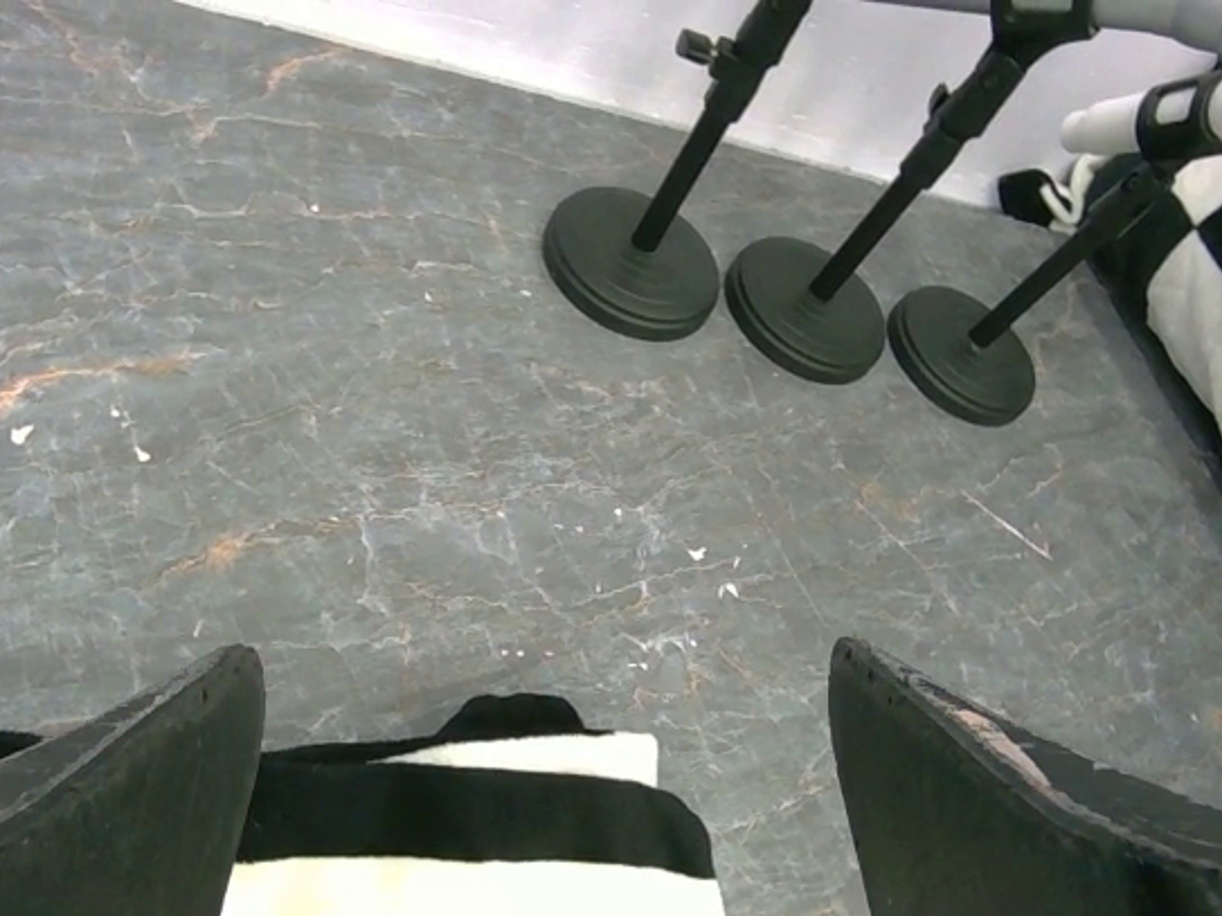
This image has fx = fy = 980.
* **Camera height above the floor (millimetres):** 377
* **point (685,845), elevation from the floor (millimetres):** 27
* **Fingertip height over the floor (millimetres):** 247
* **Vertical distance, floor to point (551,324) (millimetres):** 0
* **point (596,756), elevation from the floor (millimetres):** 38
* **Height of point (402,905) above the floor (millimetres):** 36
